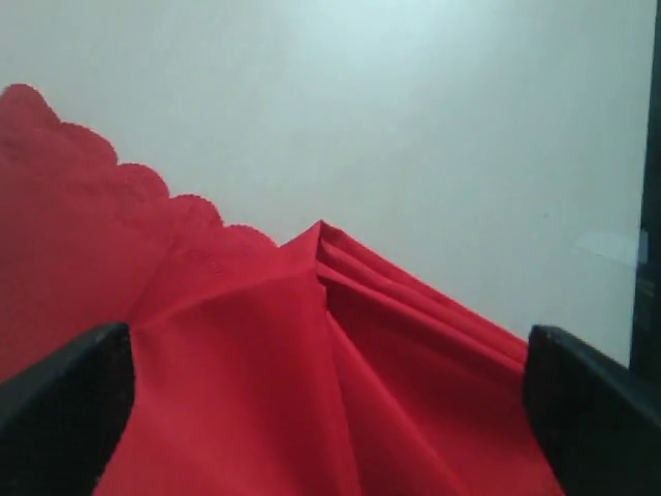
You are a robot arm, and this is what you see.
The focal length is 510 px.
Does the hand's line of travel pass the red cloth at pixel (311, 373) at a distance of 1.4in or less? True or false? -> False
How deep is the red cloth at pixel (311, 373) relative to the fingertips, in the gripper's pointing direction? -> Approx. 87mm
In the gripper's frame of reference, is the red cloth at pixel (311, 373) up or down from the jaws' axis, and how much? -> 69mm down
